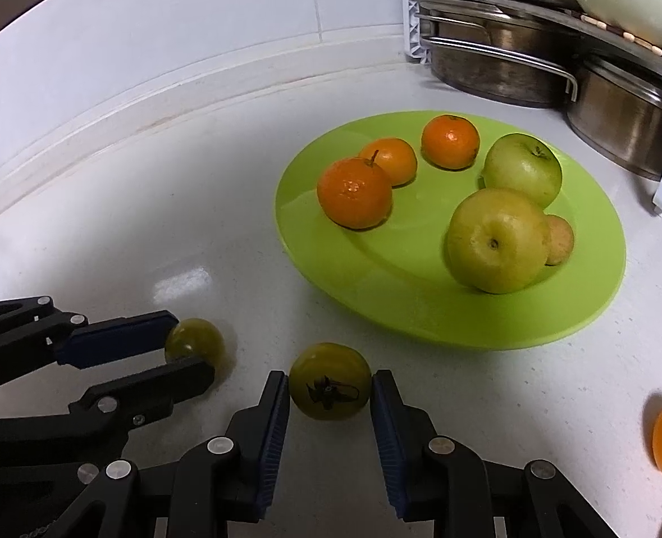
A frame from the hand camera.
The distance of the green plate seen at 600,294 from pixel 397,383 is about 110 mm.
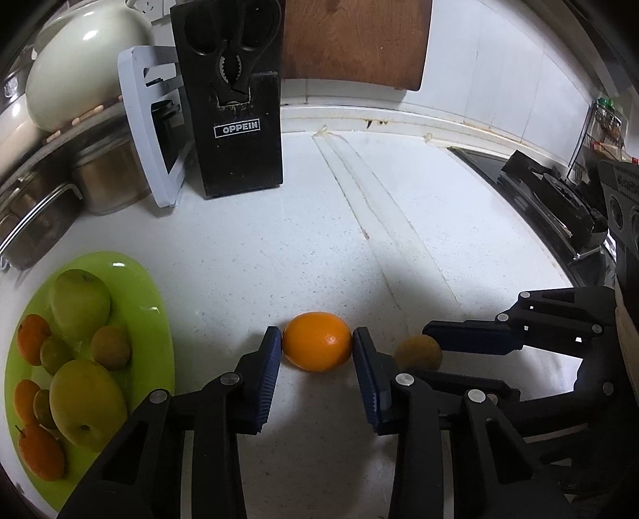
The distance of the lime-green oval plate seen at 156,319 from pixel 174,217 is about 129 mm.
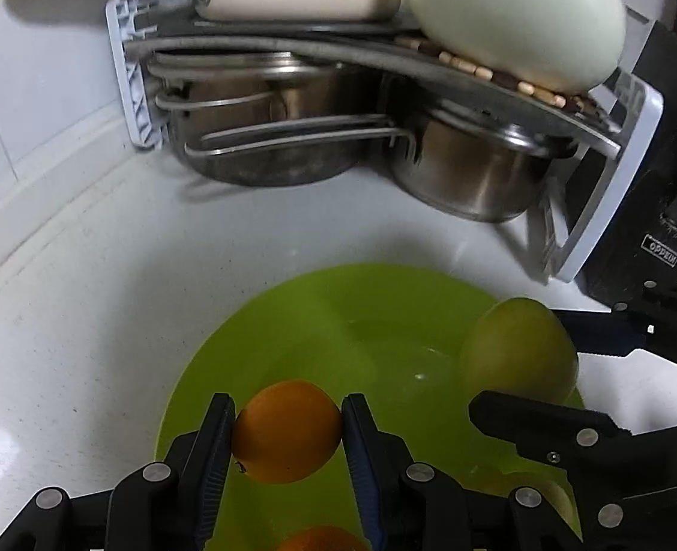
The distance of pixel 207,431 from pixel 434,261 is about 205 mm.
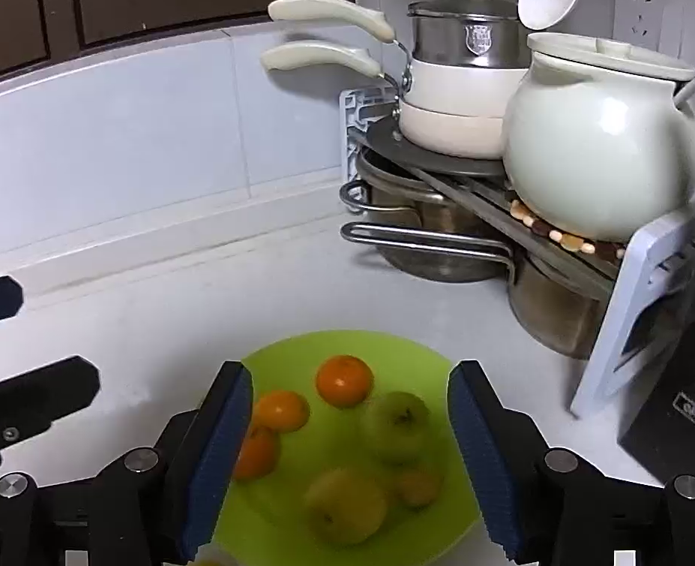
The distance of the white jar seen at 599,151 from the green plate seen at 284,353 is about 282 mm.
